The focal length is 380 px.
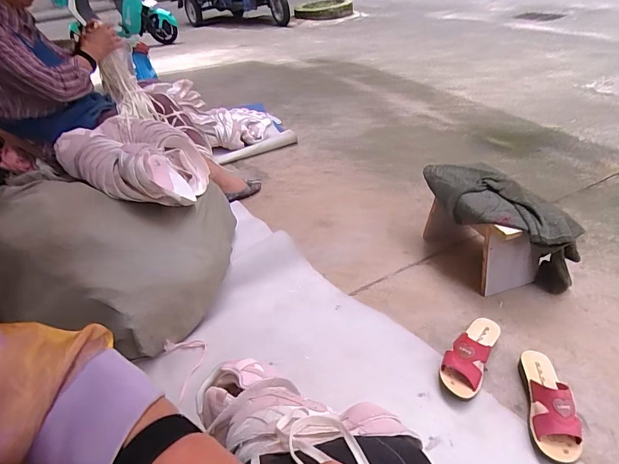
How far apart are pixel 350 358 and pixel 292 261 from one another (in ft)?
1.23

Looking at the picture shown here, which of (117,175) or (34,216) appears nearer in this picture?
(34,216)

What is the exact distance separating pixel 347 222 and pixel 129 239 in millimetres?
706

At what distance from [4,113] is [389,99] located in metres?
1.92

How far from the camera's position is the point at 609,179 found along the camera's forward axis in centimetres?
144.8

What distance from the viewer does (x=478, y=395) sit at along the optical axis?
2.621 feet

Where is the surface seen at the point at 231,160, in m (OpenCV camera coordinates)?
(-0.373, -0.344, 1.815)

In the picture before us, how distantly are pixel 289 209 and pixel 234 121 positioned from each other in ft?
2.07

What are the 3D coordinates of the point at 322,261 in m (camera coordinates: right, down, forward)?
(0.040, 0.093, 1.185)

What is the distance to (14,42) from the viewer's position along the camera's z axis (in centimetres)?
101.4

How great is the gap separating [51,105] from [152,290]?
0.64 meters

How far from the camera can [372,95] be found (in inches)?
95.53

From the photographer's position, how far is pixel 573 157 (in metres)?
1.61

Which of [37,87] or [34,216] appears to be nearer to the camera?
[34,216]

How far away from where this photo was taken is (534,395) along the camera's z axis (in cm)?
75.8

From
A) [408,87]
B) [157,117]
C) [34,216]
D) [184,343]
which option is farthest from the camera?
[408,87]

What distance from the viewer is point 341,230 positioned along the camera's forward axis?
1.31 meters

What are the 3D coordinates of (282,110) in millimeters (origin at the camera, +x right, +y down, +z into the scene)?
(-162, -741, 2306)

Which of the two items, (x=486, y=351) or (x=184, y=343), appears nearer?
(x=486, y=351)

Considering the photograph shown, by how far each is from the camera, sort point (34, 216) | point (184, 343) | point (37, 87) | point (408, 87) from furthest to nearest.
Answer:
point (408, 87), point (37, 87), point (184, 343), point (34, 216)

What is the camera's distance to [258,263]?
45.67 inches

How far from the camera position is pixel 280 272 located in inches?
45.08

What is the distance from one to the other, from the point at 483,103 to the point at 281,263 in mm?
1653
